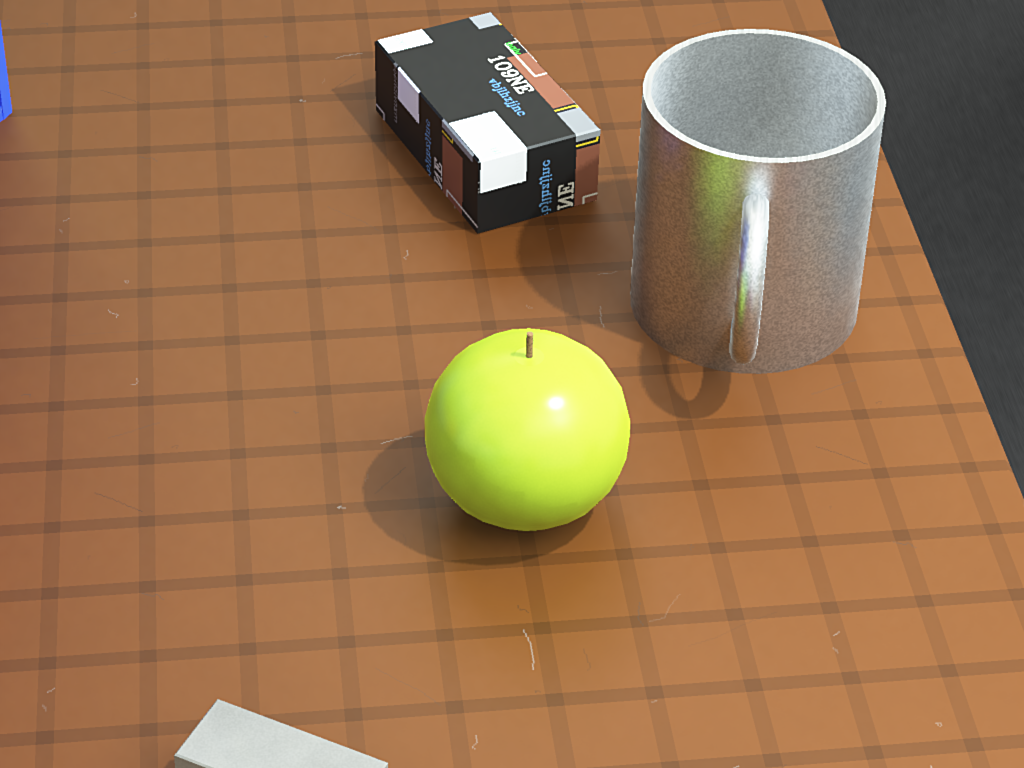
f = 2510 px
Next: the box seen at [486, 122] or the spot at pixel [988, 255], which is closer to the camera?
=> the box seen at [486, 122]
how far the spot at pixel [748, 208] from the box seen at [486, 122]
=> approx. 166 mm
how far away is the mug seen at [750, 222] from the camera in this shot
=> approx. 908 mm
How much distance lies between the spot at pixel [581, 14] and the mug seen at [750, 222], point to point?
=> approx. 299 mm
closest to cam between the spot at pixel [581, 14] and the spot at pixel [748, 208]?
=> the spot at pixel [748, 208]
What's the camera depth reading for the spot at pixel [465, 199]?
=> approx. 1044 mm
